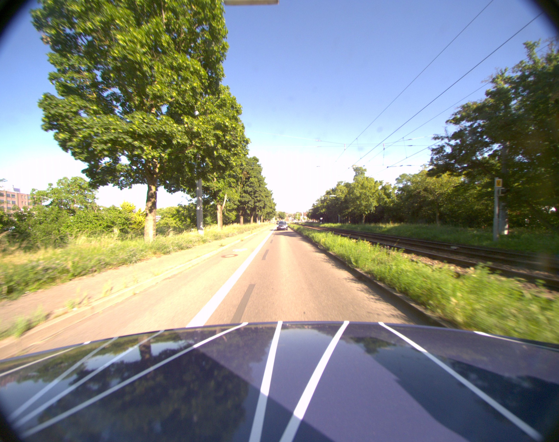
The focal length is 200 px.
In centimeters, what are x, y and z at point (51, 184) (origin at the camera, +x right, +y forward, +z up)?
(-3793, 3256, 642)

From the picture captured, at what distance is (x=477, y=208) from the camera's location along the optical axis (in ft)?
77.6

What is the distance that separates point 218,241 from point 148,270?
9.08 metres

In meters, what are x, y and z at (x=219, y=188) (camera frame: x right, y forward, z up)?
(-6.12, 19.51, 3.42)

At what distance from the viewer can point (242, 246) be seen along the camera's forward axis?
13.7m

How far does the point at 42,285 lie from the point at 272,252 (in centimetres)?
777

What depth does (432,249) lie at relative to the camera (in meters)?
10.8

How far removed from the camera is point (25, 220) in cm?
2761

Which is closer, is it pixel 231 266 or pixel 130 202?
pixel 231 266

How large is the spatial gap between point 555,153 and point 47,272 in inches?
951

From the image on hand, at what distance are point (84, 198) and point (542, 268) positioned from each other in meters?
53.4

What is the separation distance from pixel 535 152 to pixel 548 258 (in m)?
11.7

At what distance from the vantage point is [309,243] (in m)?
14.2

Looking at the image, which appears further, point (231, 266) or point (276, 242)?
point (276, 242)

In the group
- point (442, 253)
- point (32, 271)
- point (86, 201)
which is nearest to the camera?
point (32, 271)

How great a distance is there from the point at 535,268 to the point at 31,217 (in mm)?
47895

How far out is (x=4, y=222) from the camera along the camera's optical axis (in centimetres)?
1827

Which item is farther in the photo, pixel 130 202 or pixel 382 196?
pixel 382 196

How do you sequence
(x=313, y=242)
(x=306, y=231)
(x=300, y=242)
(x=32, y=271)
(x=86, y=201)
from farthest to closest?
(x=86, y=201) → (x=306, y=231) → (x=300, y=242) → (x=313, y=242) → (x=32, y=271)

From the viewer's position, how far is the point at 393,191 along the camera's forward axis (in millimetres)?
40171

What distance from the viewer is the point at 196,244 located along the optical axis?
480 inches

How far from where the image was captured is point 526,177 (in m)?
12.3

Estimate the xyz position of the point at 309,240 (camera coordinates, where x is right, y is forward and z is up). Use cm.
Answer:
(220, 1499, -129)
